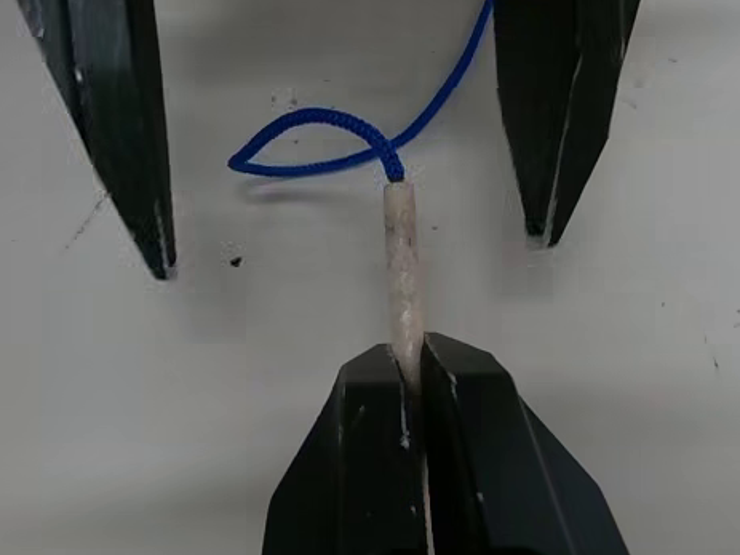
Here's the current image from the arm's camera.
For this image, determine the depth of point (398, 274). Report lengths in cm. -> 10.6cm
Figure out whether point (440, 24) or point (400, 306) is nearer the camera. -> point (400, 306)
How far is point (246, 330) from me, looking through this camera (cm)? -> 12.2cm
